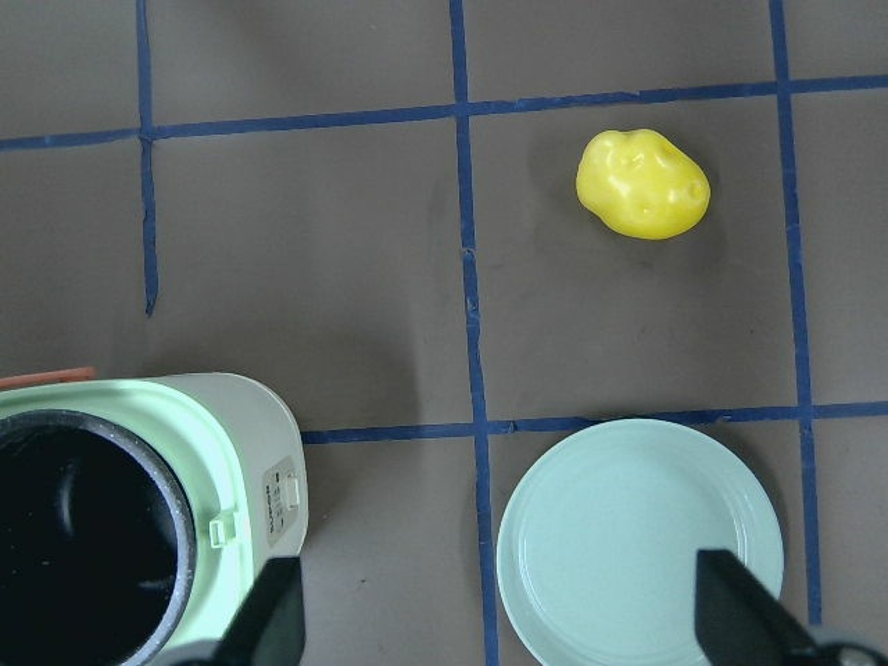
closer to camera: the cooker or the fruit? The cooker.
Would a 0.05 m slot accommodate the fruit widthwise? No.
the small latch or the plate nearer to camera The small latch.
